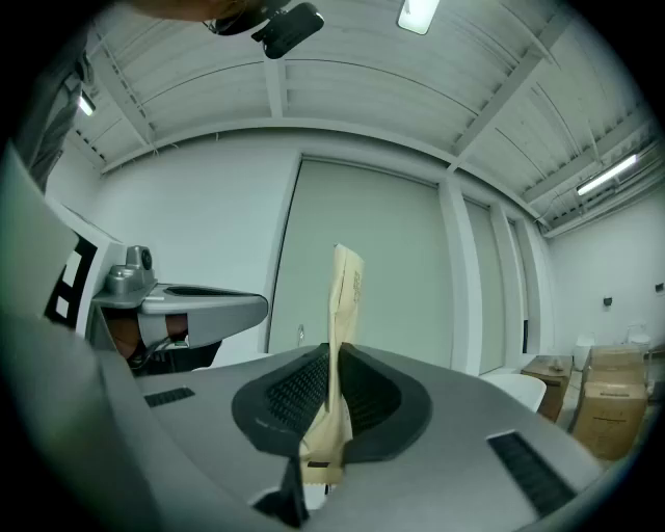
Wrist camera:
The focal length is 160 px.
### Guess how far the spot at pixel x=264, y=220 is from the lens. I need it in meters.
0.968 meters

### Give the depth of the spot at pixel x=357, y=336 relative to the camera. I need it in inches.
40.6 inches

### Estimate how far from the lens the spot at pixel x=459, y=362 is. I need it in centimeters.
100.6 centimeters

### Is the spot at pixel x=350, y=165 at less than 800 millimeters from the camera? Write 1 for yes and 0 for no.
0

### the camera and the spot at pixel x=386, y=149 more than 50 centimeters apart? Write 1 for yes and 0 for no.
1

